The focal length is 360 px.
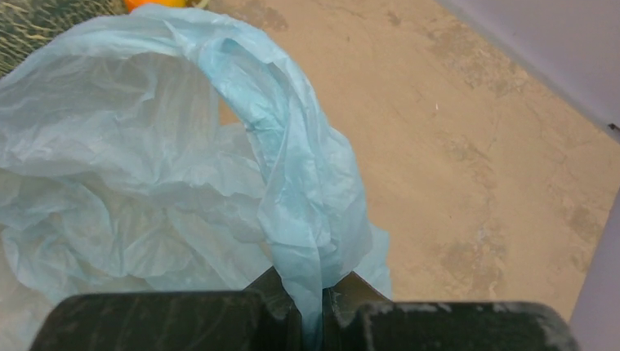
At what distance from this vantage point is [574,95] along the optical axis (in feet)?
1.709

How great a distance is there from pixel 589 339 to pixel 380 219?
0.289 metres

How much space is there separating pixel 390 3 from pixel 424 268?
14.02 inches

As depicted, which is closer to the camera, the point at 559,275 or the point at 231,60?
the point at 231,60

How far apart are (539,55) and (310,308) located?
590 mm

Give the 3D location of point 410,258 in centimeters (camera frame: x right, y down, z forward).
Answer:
(11.7, 9.7, 40.9)

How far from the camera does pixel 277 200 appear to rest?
8.2cm

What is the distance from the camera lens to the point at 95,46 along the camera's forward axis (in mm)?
102

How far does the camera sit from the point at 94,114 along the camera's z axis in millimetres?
138

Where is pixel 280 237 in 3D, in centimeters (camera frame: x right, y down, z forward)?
(-0.7, 1.4, 8.2)

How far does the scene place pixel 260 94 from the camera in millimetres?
85

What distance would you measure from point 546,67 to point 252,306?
62.5 centimetres

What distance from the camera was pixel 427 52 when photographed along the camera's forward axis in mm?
482

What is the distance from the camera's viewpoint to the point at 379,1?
0.487 m

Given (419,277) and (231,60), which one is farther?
(419,277)

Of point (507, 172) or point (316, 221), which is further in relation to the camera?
point (507, 172)

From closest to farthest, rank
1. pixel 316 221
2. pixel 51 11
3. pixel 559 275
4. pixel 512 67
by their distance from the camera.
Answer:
pixel 316 221 < pixel 51 11 < pixel 559 275 < pixel 512 67

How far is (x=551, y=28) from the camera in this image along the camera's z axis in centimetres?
47.4

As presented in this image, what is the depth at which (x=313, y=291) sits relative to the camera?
3.21 inches

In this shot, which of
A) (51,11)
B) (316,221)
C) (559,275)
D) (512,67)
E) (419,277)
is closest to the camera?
(316,221)

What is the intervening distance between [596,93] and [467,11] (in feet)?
0.742

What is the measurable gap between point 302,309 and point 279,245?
0.017 meters

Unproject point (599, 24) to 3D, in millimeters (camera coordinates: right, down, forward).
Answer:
(365, -191, 437)
